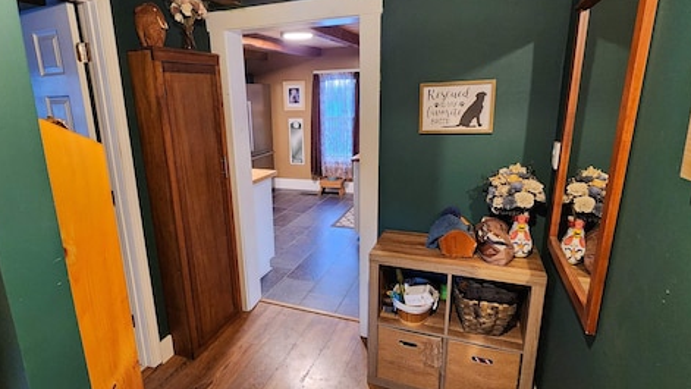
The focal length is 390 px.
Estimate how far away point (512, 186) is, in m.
1.82
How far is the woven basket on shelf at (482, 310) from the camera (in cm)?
181.8
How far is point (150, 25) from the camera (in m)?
1.90
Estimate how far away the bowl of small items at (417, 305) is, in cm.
198.4
